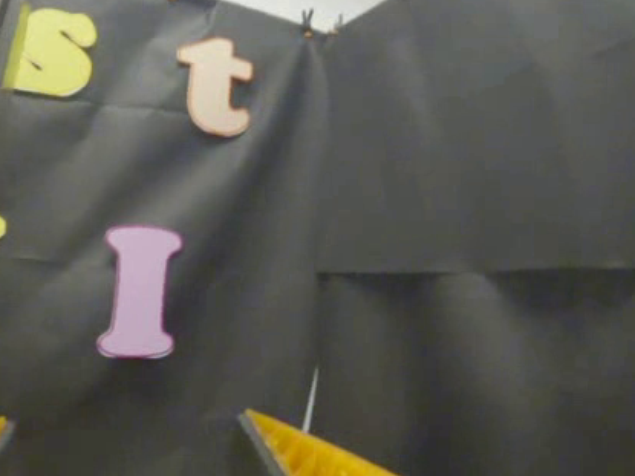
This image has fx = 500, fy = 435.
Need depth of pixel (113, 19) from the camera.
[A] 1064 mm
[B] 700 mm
A

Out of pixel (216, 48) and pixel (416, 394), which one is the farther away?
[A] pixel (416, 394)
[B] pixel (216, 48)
B

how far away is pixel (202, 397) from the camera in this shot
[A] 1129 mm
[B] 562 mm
A

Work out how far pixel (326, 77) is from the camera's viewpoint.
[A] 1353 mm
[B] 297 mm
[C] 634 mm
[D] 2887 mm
A

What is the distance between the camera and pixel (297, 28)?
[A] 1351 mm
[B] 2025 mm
A

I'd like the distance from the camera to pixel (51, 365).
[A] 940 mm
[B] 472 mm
A

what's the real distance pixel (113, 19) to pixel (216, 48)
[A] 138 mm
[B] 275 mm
B

